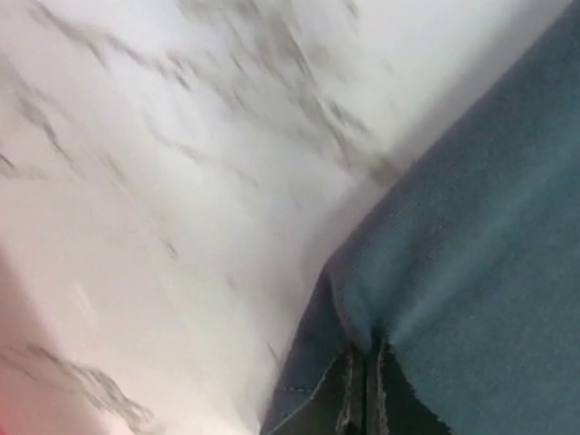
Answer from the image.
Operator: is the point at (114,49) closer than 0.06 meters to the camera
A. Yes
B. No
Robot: B.
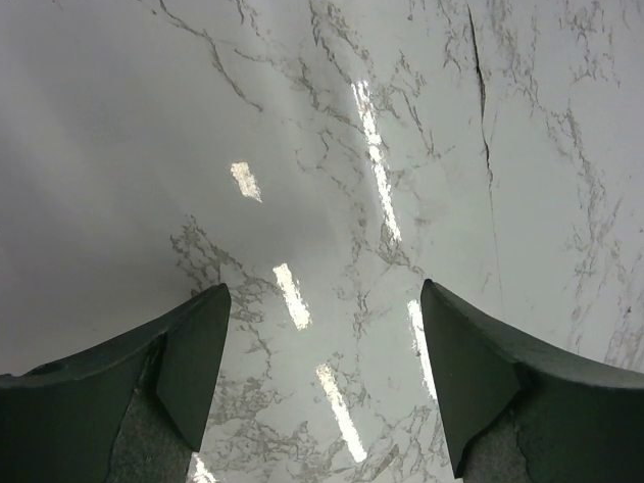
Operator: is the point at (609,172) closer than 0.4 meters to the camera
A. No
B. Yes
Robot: B.
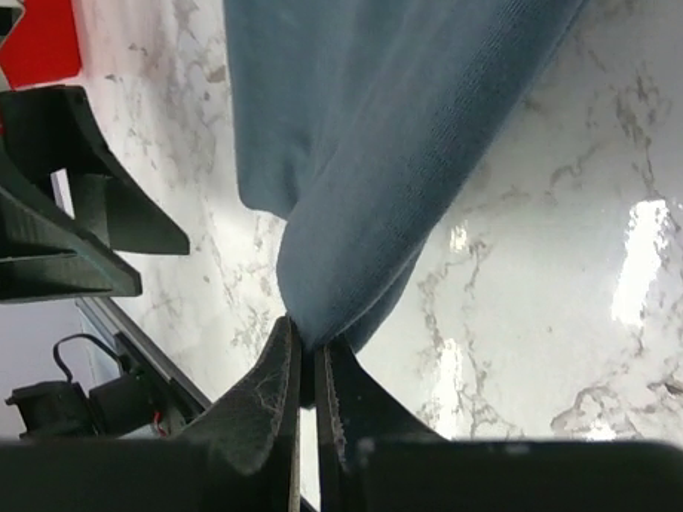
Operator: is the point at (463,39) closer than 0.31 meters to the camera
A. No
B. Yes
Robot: B.
